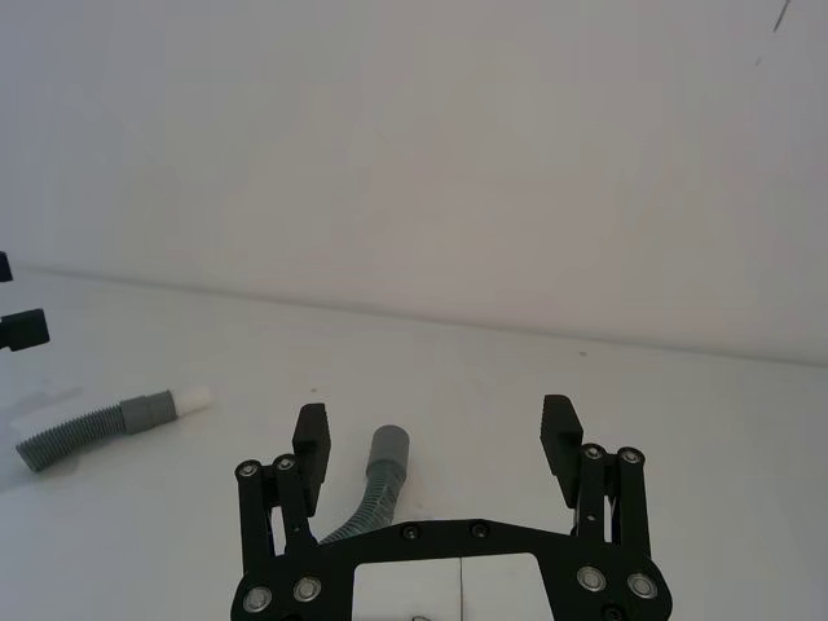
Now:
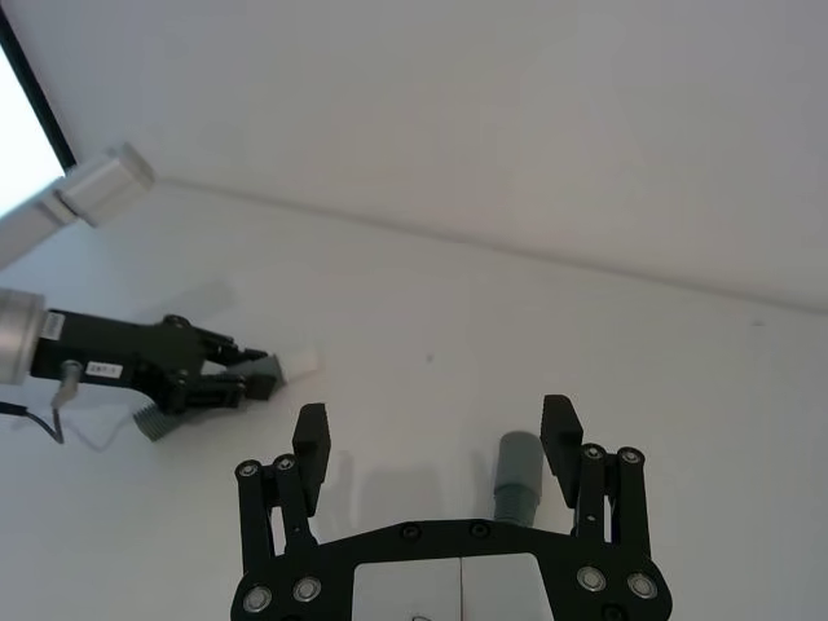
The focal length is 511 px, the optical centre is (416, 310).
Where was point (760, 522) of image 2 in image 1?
hidden
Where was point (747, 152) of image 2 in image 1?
[558, 208]
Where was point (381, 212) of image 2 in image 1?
[273, 276]
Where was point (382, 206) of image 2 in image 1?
[274, 269]
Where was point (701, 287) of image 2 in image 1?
[547, 323]
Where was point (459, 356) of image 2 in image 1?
[345, 382]
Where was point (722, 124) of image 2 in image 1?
[538, 188]
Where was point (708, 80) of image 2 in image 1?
[522, 156]
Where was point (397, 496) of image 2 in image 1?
hidden
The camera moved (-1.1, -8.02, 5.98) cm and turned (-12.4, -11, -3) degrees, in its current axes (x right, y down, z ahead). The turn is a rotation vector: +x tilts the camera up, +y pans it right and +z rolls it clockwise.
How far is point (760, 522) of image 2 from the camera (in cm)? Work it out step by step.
Match in image 1: hidden, so can't triangulate
Depth ≈ 33.5 cm
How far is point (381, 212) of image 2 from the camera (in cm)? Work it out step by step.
Match in image 1: (273, 276)
Lens distortion: small
Corrected for the turn = (273, 276) rotated by (12.4, 11, 3) degrees = (376, 159)
Parallax in y = 159 - 212 = -53 px
Pixels from centre = 159 - 310 = -151 px
Depth = (focal length × move down - pixels from centre × move ahead) / parallax = (511 × (-8.02) - (-151) × 5.98) / (-53) = (-4098.22 - (-902.98)) / (-53) = -3195.24 / (-53) = 60.3 cm
